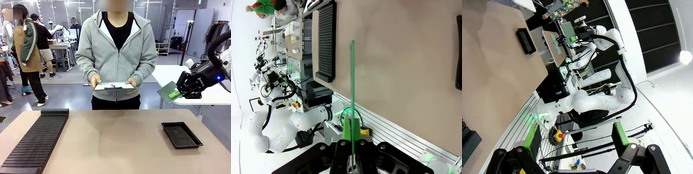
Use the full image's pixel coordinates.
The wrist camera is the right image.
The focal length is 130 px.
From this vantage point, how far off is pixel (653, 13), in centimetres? Roughly 384.7cm
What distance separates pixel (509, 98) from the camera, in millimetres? Roughly 496mm
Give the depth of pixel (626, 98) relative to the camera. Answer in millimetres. Roughly 810mm
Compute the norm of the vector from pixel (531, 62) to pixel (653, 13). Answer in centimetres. Roughly 522.3cm
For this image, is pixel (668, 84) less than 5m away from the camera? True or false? True
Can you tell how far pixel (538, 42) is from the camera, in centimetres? Roughly 328.8cm
